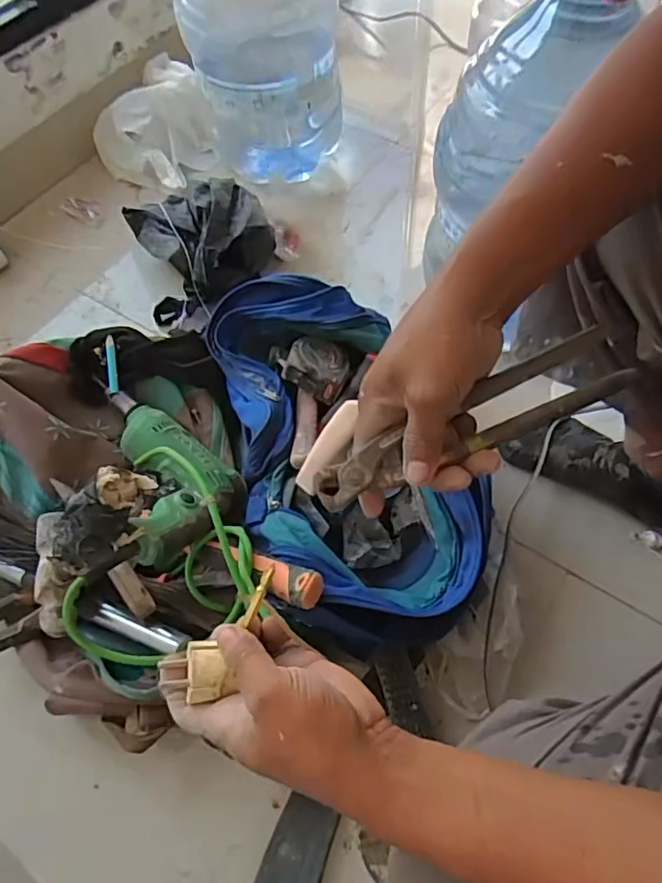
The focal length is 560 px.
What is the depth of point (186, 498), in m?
0.563
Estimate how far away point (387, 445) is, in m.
0.361
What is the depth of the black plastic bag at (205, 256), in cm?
87.5
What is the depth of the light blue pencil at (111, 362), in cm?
67.8
